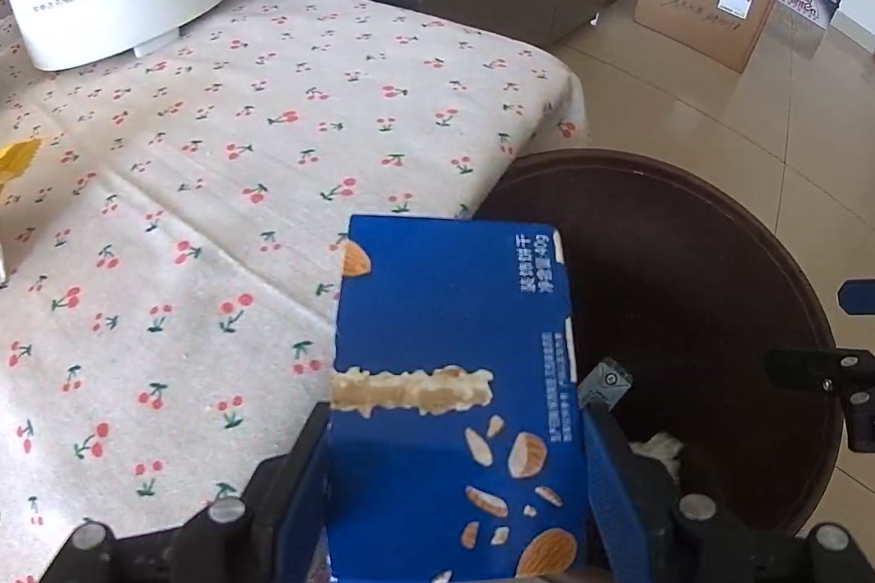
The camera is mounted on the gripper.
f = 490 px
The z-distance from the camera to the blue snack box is 10.8 cm.
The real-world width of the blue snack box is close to 5.6 cm.
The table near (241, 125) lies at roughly 24.8 cm from the camera.
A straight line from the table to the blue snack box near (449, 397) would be 21.9 cm long.
